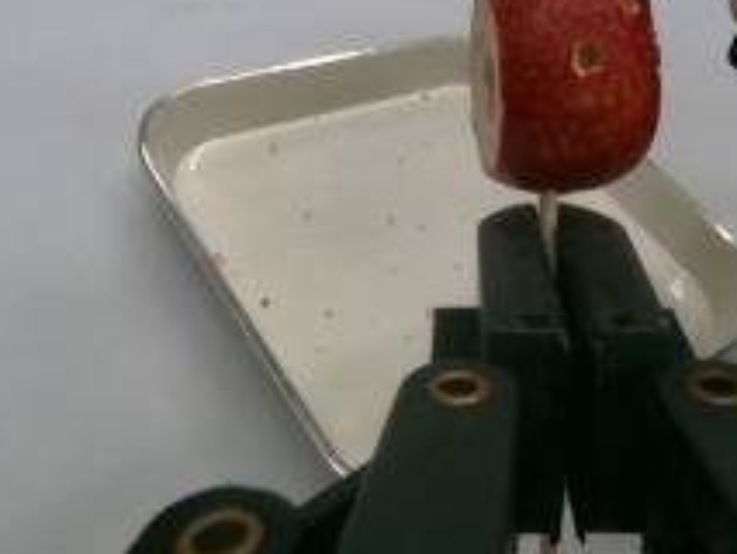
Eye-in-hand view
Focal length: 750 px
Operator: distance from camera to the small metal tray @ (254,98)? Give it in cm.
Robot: 24.0 centimetres
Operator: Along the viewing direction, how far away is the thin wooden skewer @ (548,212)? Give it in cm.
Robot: 9.7 centimetres
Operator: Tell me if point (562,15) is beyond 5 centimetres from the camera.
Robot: yes
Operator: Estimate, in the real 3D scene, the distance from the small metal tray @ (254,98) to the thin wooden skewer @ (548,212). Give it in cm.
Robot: 16.2 centimetres
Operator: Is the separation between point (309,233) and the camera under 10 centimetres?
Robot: no
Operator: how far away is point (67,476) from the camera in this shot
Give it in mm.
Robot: 169 millimetres
